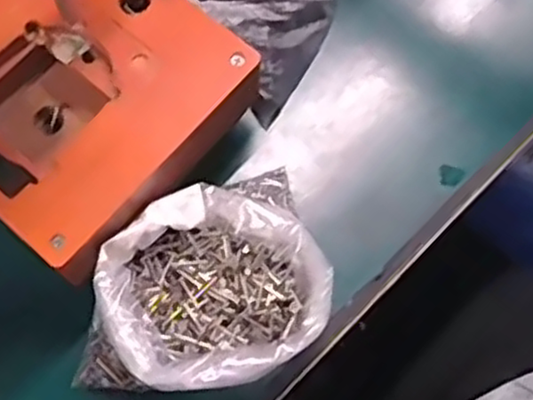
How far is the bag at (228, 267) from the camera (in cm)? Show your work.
Edge pixels: (93, 278), (332, 278)
Actual size ~ 12.6 cm
Size in the image = 332 - 93 = 239 px
Focal length ~ 710 px
Distance = focal length * actual size / size in the image = 710 * 12.6 / 239 = 37.4 cm
